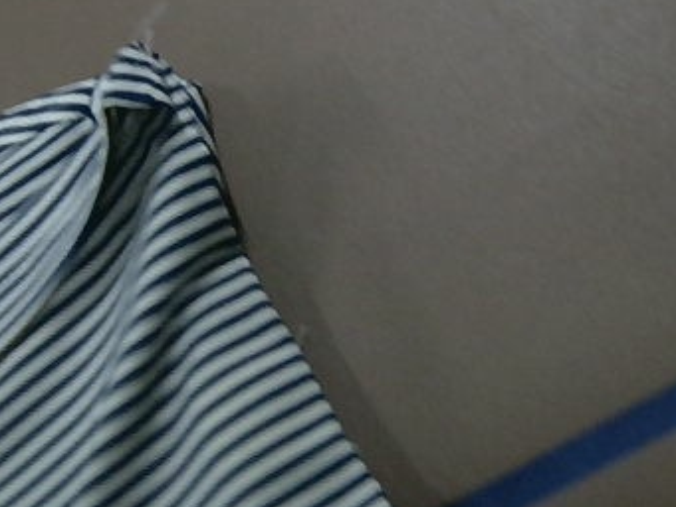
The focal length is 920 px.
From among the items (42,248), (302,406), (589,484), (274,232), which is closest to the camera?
(589,484)

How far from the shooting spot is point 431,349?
24.8 cm

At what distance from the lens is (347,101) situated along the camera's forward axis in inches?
10.91

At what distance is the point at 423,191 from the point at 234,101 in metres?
0.072

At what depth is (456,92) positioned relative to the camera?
265mm

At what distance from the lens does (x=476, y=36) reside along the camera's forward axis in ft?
0.876

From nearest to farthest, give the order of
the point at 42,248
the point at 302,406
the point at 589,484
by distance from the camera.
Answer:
1. the point at 589,484
2. the point at 302,406
3. the point at 42,248

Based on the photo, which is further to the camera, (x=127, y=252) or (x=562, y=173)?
(x=127, y=252)

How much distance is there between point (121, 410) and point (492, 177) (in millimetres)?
121

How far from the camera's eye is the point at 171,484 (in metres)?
0.253

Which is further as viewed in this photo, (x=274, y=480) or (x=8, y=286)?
(x=8, y=286)

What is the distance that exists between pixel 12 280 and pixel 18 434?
0.159 feet

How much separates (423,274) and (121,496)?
4.00 inches

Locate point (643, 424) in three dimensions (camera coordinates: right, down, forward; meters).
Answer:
(0.075, 0.042, 0.224)

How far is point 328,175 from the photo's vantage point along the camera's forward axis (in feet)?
0.896

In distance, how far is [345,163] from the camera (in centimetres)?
27.2

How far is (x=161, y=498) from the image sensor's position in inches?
9.95

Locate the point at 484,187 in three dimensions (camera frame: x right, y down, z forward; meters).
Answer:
(0.041, -0.019, 0.254)

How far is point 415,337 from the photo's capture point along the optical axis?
0.251 meters

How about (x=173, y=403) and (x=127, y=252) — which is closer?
(x=173, y=403)

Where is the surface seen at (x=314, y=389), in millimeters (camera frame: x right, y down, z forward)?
(-6, 36, 248)

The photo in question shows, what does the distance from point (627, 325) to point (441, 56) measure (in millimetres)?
96
